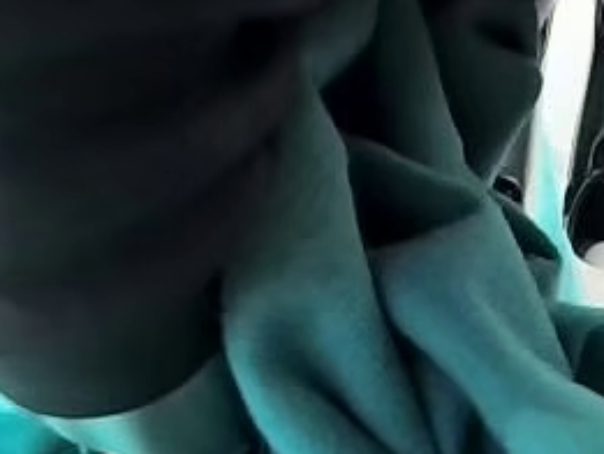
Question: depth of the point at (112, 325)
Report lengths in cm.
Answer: 6.9

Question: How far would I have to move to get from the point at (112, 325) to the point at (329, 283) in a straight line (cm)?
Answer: 2.0

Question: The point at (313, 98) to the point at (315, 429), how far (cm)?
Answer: 3.0

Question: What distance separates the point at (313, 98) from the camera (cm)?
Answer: 7.1

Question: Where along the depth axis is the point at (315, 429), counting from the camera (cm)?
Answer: 6.6

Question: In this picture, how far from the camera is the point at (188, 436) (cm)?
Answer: 7.4

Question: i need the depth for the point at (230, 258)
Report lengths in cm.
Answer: 6.9

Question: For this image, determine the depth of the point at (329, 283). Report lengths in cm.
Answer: 6.8

